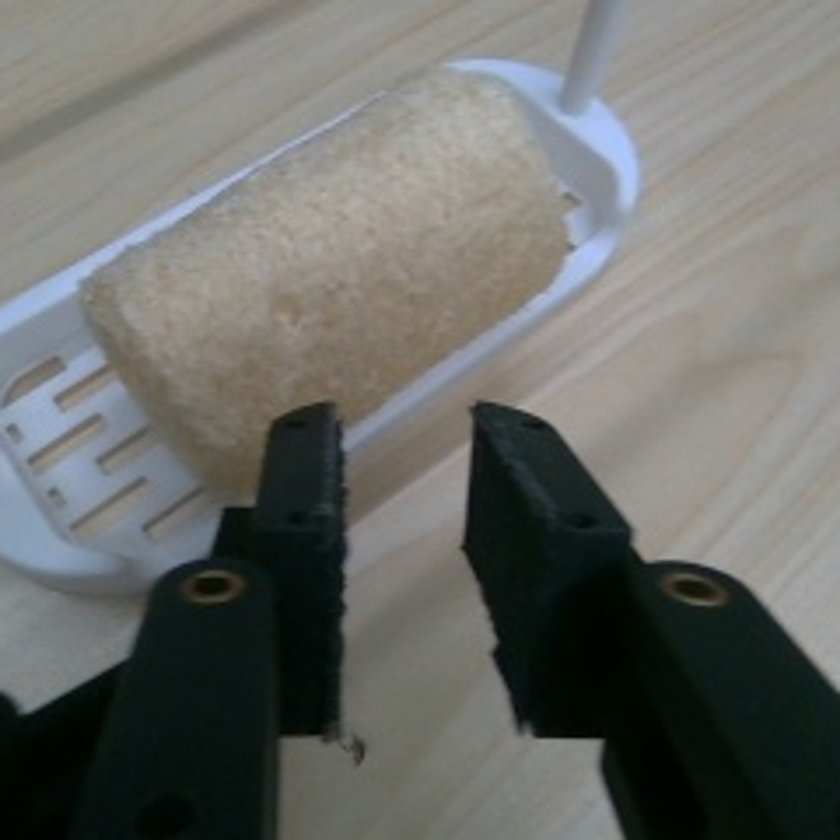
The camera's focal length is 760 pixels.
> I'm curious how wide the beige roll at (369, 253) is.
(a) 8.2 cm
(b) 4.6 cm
b
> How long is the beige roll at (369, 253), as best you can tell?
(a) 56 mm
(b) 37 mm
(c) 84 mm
c
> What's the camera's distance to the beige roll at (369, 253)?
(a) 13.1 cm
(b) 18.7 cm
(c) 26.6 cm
a
